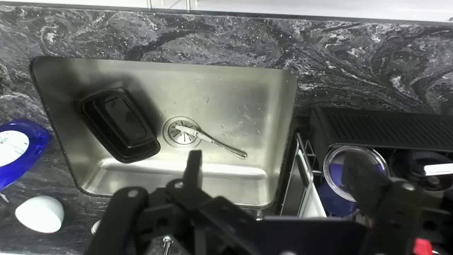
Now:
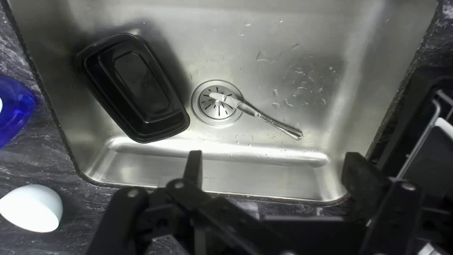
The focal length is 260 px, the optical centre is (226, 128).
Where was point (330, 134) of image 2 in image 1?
[265, 155]
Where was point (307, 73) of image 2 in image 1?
[243, 112]
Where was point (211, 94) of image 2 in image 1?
[176, 126]
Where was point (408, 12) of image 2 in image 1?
[290, 81]
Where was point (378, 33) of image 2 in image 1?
[282, 88]
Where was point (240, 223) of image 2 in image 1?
on the gripper
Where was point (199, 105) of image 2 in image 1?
[169, 134]
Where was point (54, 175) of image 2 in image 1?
[58, 188]
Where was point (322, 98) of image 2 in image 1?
[257, 129]
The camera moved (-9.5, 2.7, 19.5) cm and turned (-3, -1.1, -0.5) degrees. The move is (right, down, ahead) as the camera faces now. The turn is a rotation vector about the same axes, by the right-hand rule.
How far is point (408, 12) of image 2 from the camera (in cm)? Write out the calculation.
Same point in image 1: (290, 81)
Lens distortion: small
With the camera's turn undone = (290, 81) rotated by (3, 1.1, 0.5) degrees = (297, 67)
Parallax in x = 297 − 408 = -111 px
Pixels from centre = 297 − 226 = 71 px
Depth = (focal length × move right − pixels from centre × move ahead) ÷ parallax = (260 × (-9.5) − 71 × 19.5) ÷ (-111) = (-2470 − 1384.5) ÷ (-111) = -3854.5 ÷ (-111) = 34.7 cm
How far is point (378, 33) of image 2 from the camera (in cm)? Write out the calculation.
Same point in image 1: (282, 88)
Lens distortion: small
With the camera's turn undone = (282, 88) rotated by (3, 1.1, 0.5) degrees = (288, 74)
Parallax in x = 288 − 378 = -90 px
Pixels from centre = 288 − 226 = 62 px
Depth = (focal length × move right − pixels from centre × move ahead) ÷ parallax = (260 × (-9.5) − 62 × 19.5) ÷ (-90) = (-2470 − 1209) ÷ (-90) = -3679 ÷ (-90) = 40.9 cm
